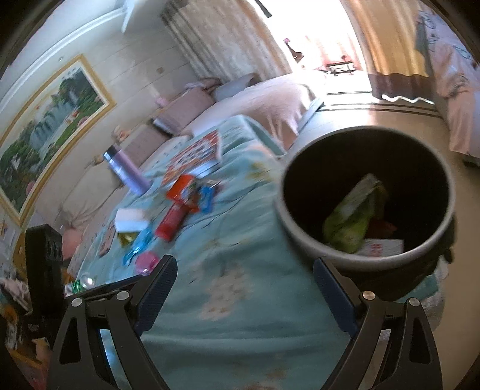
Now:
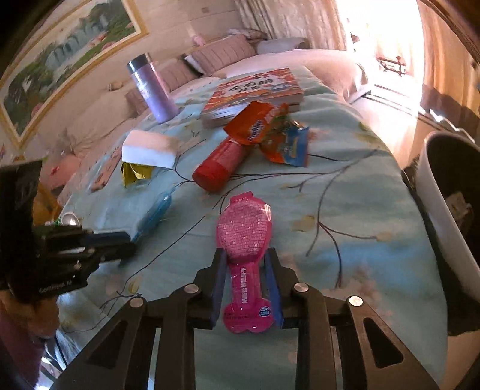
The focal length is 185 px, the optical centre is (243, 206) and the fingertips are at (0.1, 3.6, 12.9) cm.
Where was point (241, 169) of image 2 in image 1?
[183, 222]
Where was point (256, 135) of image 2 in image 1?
[185, 199]
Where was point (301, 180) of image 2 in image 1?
[210, 221]
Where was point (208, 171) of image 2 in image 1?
[161, 229]
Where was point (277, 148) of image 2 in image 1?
[197, 204]
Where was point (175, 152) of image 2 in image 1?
[149, 219]
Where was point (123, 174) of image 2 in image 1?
[119, 240]
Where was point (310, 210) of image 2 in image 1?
[212, 237]
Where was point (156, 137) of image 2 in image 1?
[135, 211]
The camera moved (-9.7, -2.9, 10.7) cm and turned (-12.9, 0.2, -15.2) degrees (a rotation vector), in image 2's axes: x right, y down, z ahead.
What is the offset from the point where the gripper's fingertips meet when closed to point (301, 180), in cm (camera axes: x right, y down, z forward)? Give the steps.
Same point in image 1: (210, 221)
Lens distortion: small
Without the rotation = (210, 221) rotated by (12.9, -0.2, 15.2) degrees = (212, 170)
Parallax in x = 212 - 301 = -89 px
Pixels from centre = 212 - 243 = -31 px
Depth = (focal length * move right - pixels from centre * move ahead) / parallax = (185 * (-9.7) - (-31) * 10.7) / (-89) = (-1794.5 - (-331.7)) / (-89) = -1462.8 / (-89) = 16.4 cm
Right of the camera: about 5.3 cm
Down from the camera: about -2.4 cm
From the fingertips = (right, down, depth) - fingertips = (5.3, -2.4, 16.4) - (0.1, 3.6, 12.9) = (5.2, -6.0, 3.5) cm
Is that point where the fingertips would close? no
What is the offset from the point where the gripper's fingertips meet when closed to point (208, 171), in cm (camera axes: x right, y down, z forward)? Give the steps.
Same point in image 1: (161, 229)
Lens distortion: too large to triangulate
Depth: about 17.1 cm
Right of the camera: about -3.4 cm
Down from the camera: about -3.3 cm
From the fingertips = (right, down, depth) - fingertips = (-3.4, -3.3, 17.1) - (0.1, 3.6, 12.9) = (-3.5, -6.9, 4.2) cm
Is that point where the fingertips would close? no
